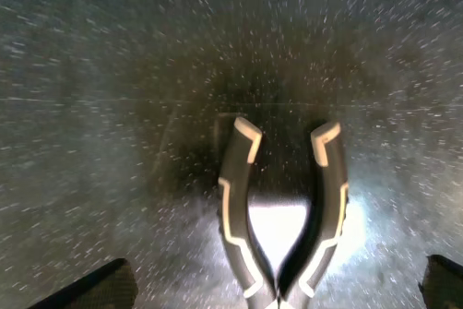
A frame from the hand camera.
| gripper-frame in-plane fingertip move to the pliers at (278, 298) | right: 2 millimeters, then down: 49 millimeters |
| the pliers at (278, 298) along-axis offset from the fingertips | 33 millimeters |
